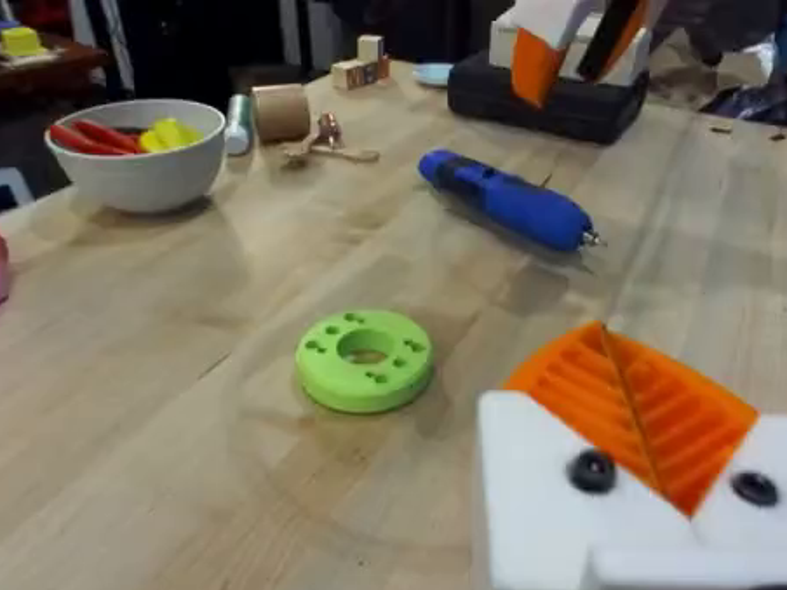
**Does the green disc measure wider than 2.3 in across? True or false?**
true

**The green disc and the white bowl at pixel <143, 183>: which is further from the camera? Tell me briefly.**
The white bowl is farther.

